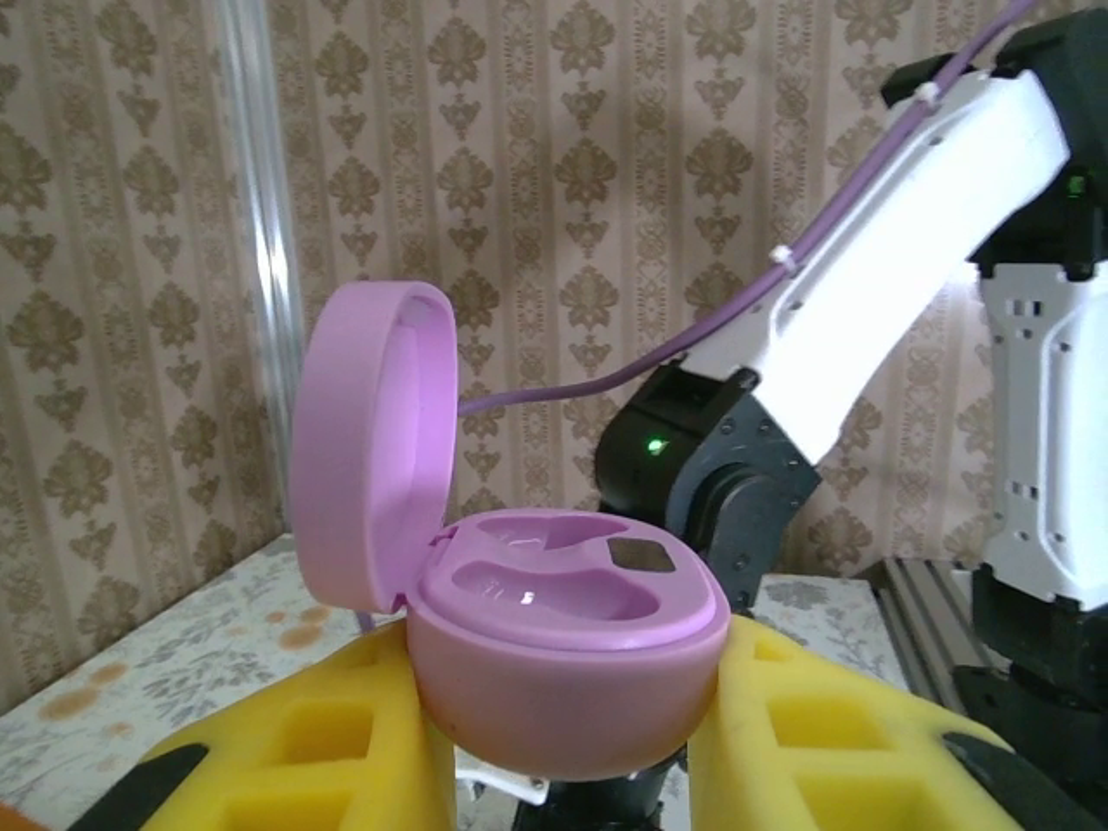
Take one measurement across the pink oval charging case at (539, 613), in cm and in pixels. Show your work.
Physical size ≈ 5.7 cm
Edge pixels: (303, 368), (672, 750)
Size in pixels = sqrt((672 - 303)^2 + (750 - 368)^2) = 531 px
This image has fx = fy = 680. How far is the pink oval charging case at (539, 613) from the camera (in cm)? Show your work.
Depth = focal length * physical size / size in pixels = 680 * 5.7 / 531 = 7.3 cm
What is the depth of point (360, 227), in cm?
81.4
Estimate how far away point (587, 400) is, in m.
0.792
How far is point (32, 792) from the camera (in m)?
0.458
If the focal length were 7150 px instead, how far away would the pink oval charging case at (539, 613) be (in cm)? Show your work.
Depth = focal length * physical size / size in pixels = 7150 * 5.7 / 531 = 76.8 cm
